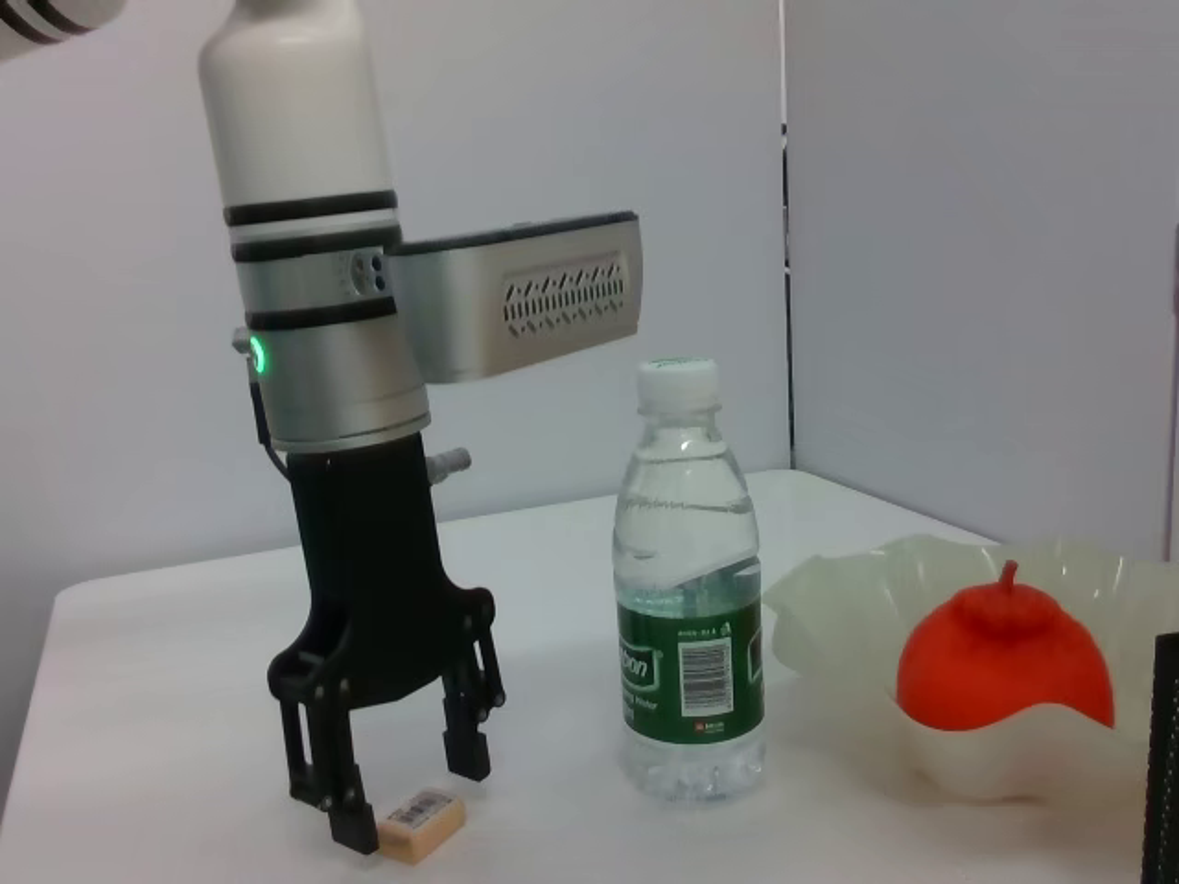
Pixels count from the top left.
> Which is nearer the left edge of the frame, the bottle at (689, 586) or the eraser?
the eraser
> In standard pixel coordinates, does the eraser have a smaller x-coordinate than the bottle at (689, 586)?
yes
